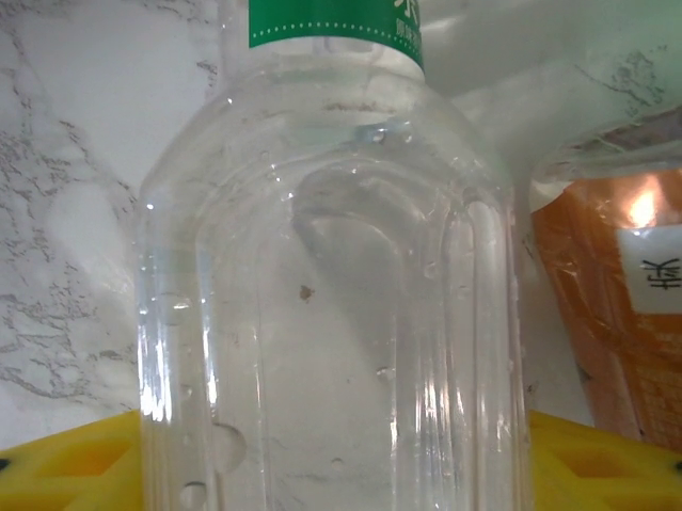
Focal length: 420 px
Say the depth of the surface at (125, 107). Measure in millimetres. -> 112 millimetres
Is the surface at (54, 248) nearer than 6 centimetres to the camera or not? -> No
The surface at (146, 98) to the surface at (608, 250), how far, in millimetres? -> 112 millimetres
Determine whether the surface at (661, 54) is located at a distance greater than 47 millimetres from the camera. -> Yes
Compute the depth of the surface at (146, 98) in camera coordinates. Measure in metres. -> 0.111 metres
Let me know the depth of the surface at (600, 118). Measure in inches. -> 4.3 inches
